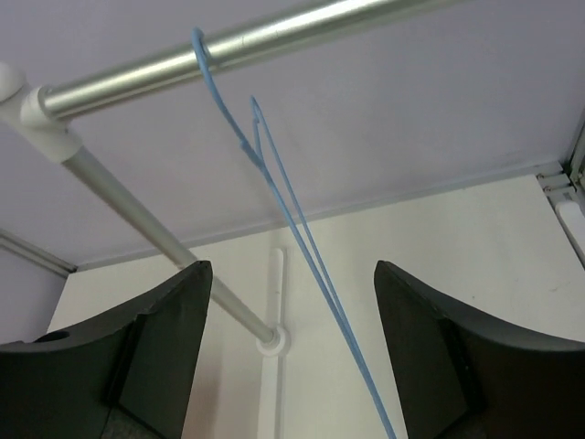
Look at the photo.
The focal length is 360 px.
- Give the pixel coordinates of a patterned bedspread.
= Not found
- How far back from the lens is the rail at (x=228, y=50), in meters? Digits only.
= 0.183
